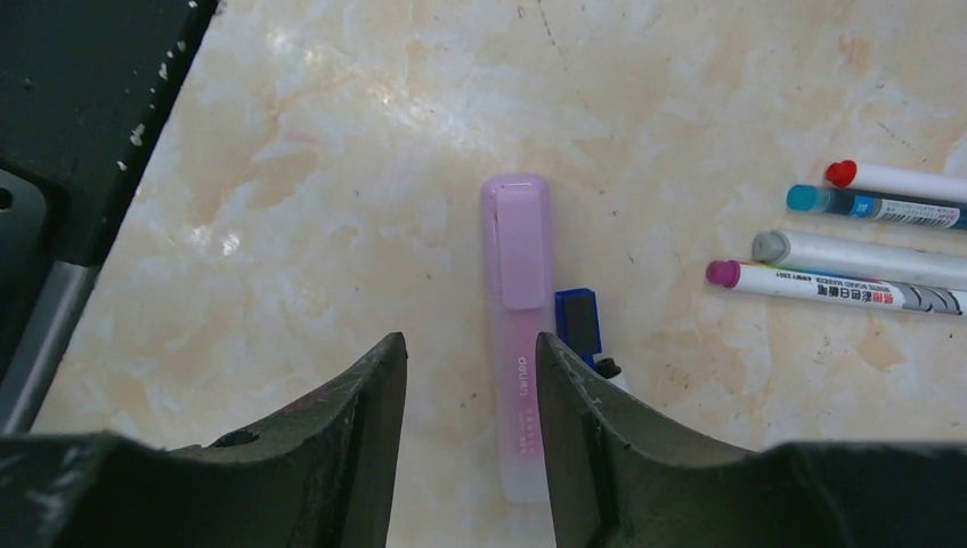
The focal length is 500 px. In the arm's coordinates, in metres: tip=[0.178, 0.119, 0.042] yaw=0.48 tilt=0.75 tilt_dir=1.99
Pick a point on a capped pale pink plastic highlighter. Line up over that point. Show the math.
Capped pale pink plastic highlighter: pixel (519, 343)
Going straight down, the gripper lands at: (467, 320)
Error right in the image: about 0.018 m
Error up in the image: about -0.005 m
Image right, in the arm's axes = (cos(yaw), sin(yaw)) = (cos(0.48), sin(0.48)) = (0.887, 0.462)
Image up, in the arm's axes = (-sin(yaw), cos(yaw)) = (-0.462, 0.887)
Move = error right * image right + error up * image up = 0.018 * (0.887, 0.462) + (-0.005) * (-0.462, 0.887) = (0.018, 0.004) m
Goal = tip + move = (0.178, 0.119) + (0.018, 0.004) = (0.196, 0.123) m
Length of the move = sqrt(0.018^2 + 0.004^2) = 0.018 m
Lined up to begin with (within 0.02 m)? 0.018 < 0.02, so yes
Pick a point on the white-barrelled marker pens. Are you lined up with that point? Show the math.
White-barrelled marker pens: pixel (844, 288)
Going straight down, the gripper lands at: (467, 320)
Error right in the image: about 0.137 m
Error up in the image: about 0.014 m
Image right, in the arm's axes = (cos(yaw), sin(yaw)) = (cos(0.48), sin(0.48)) = (0.887, 0.462)
Image up, in the arm's axes = (-sin(yaw), cos(yaw)) = (-0.462, 0.887)
Move = error right * image right + error up * image up = 0.137 * (0.887, 0.462) + 0.014 * (-0.462, 0.887) = (0.115, 0.076) m
Goal = tip + move = (0.178, 0.119) + (0.115, 0.076) = (0.293, 0.195) m
Length of the move = sqrt(0.115^2 + 0.076^2) = 0.138 m
Lined up (within 0.02 m)? 0.138 >= 0.02, so no
